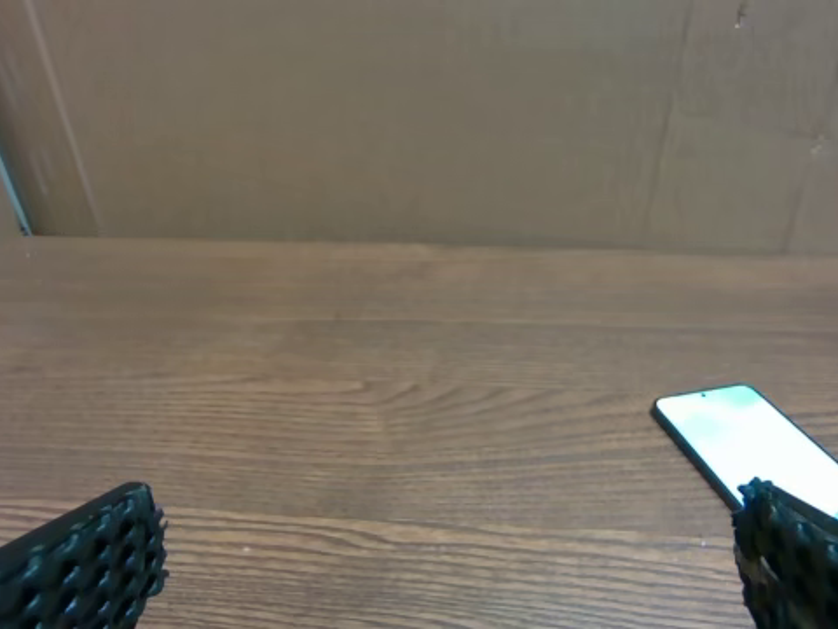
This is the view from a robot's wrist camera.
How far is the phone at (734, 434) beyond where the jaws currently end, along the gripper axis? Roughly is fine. 0.21 m.
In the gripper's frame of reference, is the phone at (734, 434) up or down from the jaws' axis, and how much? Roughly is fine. It's 0.14 m down in the gripper's frame.
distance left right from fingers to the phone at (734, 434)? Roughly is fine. Around 0.18 m right.
